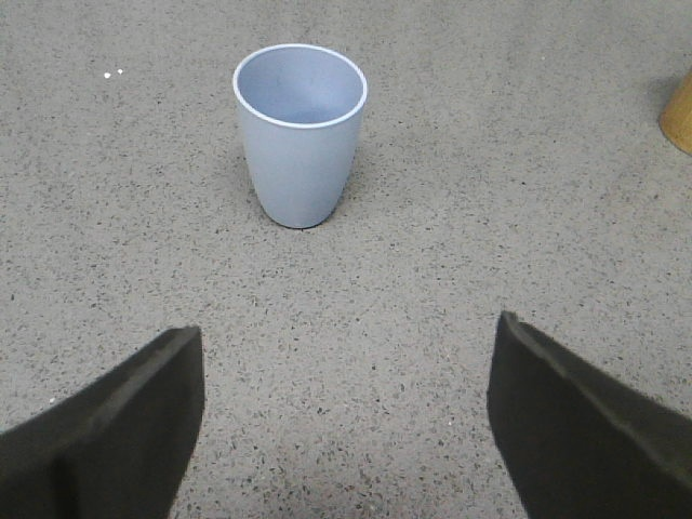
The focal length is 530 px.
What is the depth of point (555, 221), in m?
0.402
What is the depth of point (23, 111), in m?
0.423
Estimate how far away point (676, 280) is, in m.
0.379
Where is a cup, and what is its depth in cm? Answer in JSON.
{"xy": [301, 94], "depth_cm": 35.5}
